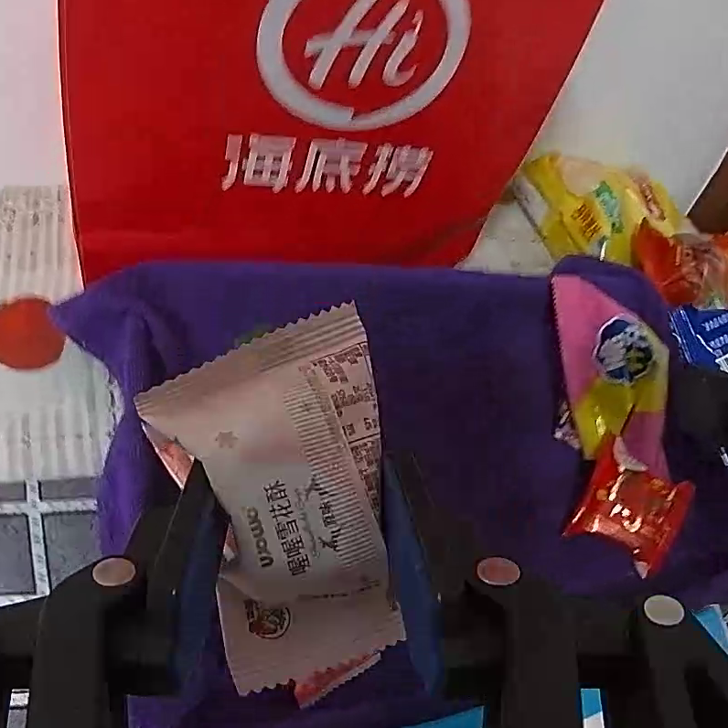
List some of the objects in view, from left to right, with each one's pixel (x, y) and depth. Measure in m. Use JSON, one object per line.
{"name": "red and white packet", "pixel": [283, 427], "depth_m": 0.109}
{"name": "yellow snack bag", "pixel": [574, 205], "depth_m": 0.376}
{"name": "red candy wrapper", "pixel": [638, 509], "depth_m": 0.229}

